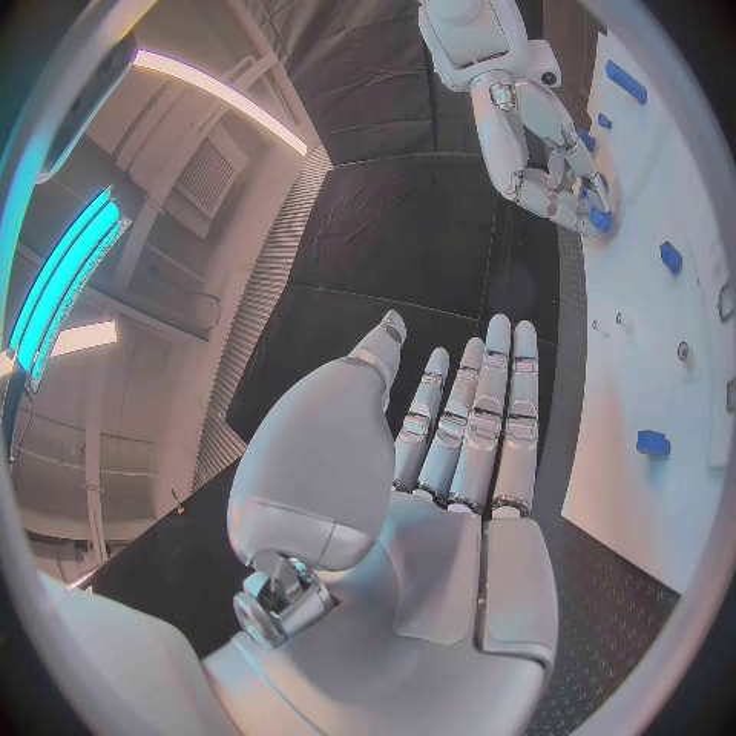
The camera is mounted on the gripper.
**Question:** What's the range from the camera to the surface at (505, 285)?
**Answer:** Close to 604 mm.

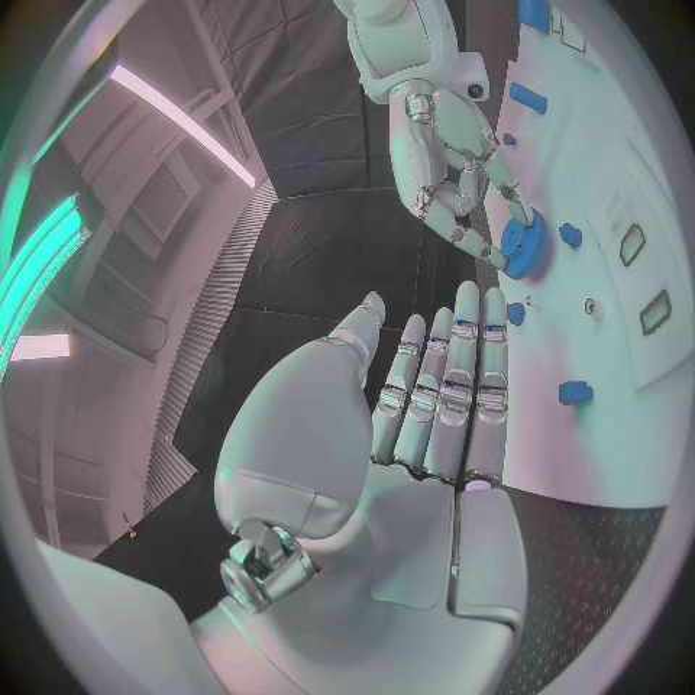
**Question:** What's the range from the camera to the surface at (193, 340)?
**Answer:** Close to 1153 mm.

